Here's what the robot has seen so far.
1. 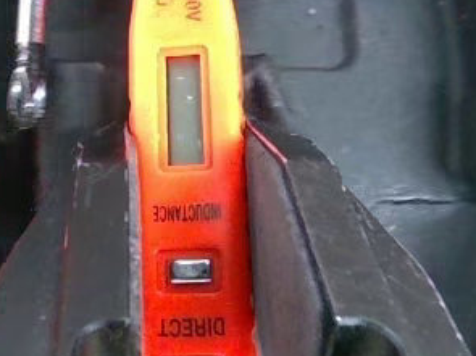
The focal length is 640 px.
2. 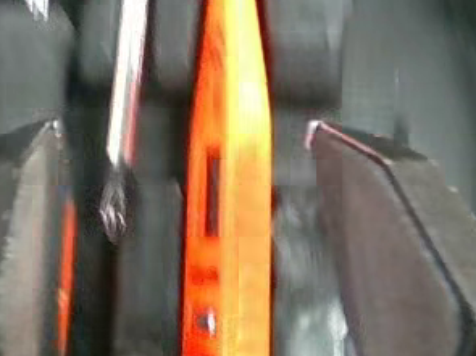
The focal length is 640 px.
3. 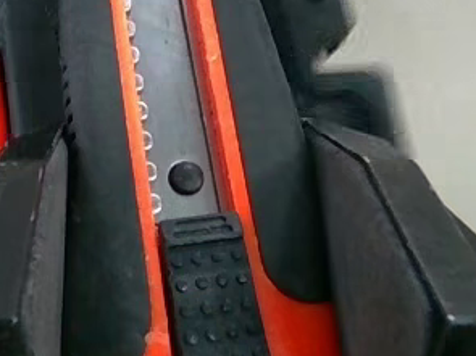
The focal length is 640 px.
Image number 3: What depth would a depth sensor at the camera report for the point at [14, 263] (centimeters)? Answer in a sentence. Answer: Seen from the camera, the point at [14, 263] lies at a depth of 6.4 centimeters.
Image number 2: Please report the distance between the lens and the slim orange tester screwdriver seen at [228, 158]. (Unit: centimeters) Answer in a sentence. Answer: Relative to the camera, the slim orange tester screwdriver seen at [228, 158] sits at a depth of 11.6 centimeters.
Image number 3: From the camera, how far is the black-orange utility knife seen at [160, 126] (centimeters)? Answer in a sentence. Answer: In camera coordinates, the black-orange utility knife seen at [160, 126] has a depth of 10.7 centimeters.
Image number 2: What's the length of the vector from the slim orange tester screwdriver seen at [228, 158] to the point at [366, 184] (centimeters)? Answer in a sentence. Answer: Measured point to point, the slim orange tester screwdriver seen at [228, 158] and the point at [366, 184] are 2.9 centimeters apart.
